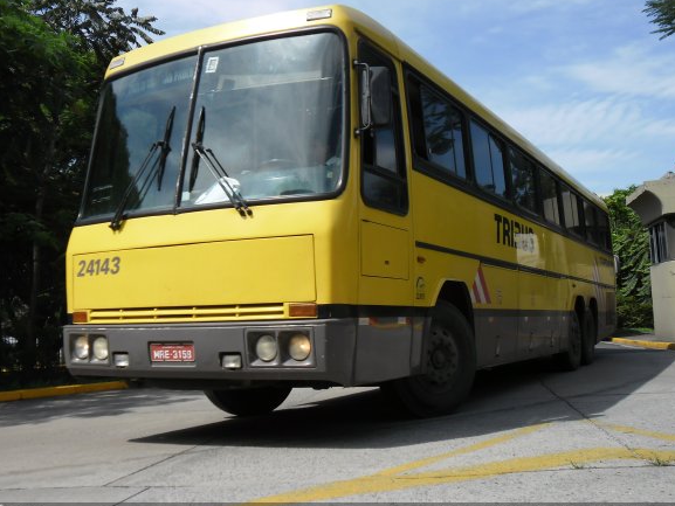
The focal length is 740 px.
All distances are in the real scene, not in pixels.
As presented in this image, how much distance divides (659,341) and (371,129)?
1732cm

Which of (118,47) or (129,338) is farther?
(118,47)

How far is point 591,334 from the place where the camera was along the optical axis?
13569mm

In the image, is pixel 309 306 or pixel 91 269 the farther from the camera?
pixel 91 269

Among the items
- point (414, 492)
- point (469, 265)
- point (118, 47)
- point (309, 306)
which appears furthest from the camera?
point (118, 47)

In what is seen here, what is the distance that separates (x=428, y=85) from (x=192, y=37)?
7.43 feet

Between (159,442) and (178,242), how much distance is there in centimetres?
191

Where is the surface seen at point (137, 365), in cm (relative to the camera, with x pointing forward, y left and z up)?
(572, 156, -87)

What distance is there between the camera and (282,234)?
5236mm

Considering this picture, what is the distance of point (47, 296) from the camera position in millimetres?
15361

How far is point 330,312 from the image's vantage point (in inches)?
202

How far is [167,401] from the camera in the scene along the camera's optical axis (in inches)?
402

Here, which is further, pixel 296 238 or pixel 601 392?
pixel 601 392

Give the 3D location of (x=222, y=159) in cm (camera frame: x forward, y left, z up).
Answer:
(565, 88, 72)

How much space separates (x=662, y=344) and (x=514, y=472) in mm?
16783

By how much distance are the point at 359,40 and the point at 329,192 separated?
4.43ft

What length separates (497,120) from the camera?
9262mm

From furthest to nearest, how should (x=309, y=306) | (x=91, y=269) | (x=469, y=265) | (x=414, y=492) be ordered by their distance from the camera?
(x=469, y=265)
(x=91, y=269)
(x=309, y=306)
(x=414, y=492)

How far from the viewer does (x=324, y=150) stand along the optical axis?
17.7 feet

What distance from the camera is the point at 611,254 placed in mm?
16900

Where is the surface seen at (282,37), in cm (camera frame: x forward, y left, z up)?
(575, 43, 168)

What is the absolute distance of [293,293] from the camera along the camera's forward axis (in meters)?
5.19

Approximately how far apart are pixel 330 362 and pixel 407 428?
5.07ft
